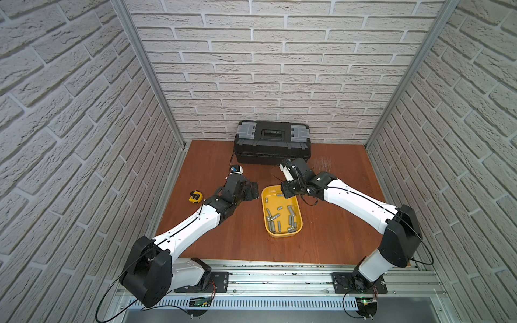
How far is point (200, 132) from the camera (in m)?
1.209
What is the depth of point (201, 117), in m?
1.124
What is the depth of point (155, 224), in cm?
96.5
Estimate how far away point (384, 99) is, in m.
1.030
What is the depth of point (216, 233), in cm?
88.6
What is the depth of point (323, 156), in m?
1.179
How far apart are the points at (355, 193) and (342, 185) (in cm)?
4.4
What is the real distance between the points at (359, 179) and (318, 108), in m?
0.449
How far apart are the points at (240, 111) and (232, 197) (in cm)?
61.2
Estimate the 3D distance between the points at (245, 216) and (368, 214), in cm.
58.3
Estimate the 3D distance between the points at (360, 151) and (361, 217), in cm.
80.7
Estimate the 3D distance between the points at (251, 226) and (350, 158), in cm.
70.7
